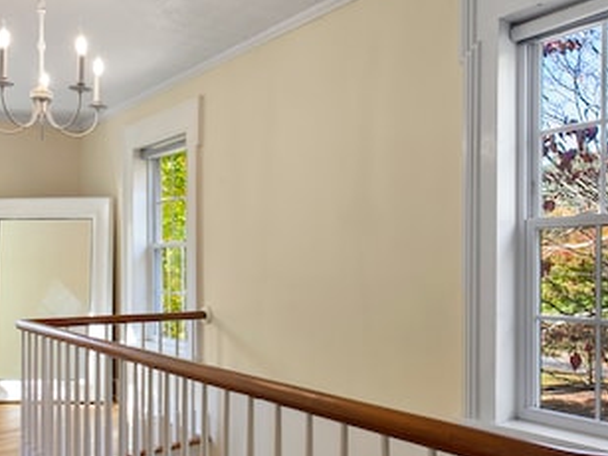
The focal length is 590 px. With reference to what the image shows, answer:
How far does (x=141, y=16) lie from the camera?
2.97 metres

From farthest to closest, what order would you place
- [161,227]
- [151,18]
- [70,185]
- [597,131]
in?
[70,185] → [161,227] → [151,18] → [597,131]

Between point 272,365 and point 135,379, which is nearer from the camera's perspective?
point 135,379

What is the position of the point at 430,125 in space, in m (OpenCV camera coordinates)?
(0.49, -0.39, 2.42)

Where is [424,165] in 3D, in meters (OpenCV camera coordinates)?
(0.47, -0.24, 2.43)

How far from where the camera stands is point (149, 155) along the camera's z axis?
4.43 meters

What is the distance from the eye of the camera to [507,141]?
7.26 feet

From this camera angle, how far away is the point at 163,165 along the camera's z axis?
173 inches

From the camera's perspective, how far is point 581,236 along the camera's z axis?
212cm

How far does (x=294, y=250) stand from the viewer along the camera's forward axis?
302 centimetres

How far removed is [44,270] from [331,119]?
2926 mm

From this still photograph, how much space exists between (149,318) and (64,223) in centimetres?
173

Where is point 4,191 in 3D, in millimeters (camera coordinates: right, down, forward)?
(-2481, -297, 4810)

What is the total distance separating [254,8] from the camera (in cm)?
294

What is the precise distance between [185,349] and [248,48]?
6.36ft

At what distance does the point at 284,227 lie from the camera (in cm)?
309

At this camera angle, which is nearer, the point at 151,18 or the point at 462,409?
the point at 462,409

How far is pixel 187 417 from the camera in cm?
176

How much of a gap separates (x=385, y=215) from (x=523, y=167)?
1.90 feet

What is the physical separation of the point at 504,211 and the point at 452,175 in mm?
245

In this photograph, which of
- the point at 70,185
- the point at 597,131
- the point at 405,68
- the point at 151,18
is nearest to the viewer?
the point at 597,131

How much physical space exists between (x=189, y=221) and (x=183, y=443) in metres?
2.16
